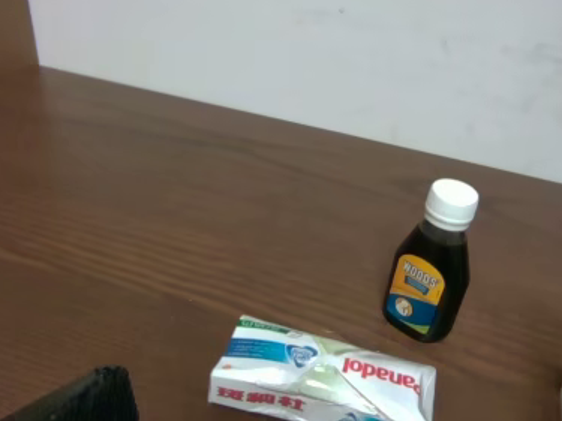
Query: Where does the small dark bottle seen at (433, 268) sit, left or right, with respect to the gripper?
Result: right
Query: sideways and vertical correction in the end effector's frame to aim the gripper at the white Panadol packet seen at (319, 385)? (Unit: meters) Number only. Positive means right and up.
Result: [-0.018, -0.123]
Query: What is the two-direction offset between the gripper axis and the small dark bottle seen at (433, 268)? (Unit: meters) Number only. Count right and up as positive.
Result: [0.050, -0.094]
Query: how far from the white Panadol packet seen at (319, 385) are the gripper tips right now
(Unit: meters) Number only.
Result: 0.173
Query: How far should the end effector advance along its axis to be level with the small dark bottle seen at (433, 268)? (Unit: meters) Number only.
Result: 0.192
